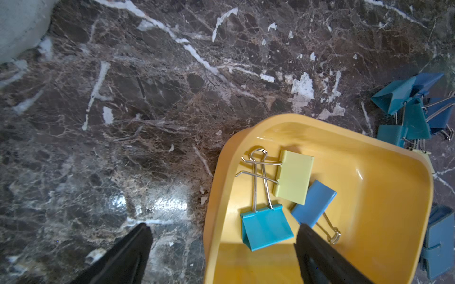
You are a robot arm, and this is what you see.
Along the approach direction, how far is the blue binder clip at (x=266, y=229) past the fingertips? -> The blue binder clip at (x=266, y=229) is 1.9 inches ahead.
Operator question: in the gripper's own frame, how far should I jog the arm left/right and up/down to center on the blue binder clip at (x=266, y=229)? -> The in-plane displacement from the gripper axis to the blue binder clip at (x=266, y=229) amounts to 1.8 inches right and 2.6 inches down.
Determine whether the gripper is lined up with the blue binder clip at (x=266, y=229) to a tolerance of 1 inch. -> No
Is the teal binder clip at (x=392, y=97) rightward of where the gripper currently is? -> Yes
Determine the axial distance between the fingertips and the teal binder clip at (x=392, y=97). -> 5.8 inches.
